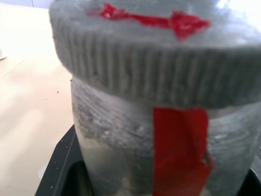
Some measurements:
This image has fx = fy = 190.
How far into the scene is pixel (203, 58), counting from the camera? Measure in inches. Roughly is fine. 2 inches.
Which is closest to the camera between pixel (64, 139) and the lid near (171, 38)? The lid near (171, 38) is nearer the lens.
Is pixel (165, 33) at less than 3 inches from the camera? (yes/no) yes
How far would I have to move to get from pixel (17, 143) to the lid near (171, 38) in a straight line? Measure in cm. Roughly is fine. About 18 centimeters, straight-line.
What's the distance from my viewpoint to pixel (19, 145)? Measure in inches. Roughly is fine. Maybe 7 inches.
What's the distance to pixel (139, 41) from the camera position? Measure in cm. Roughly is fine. Depth: 5 centimeters.
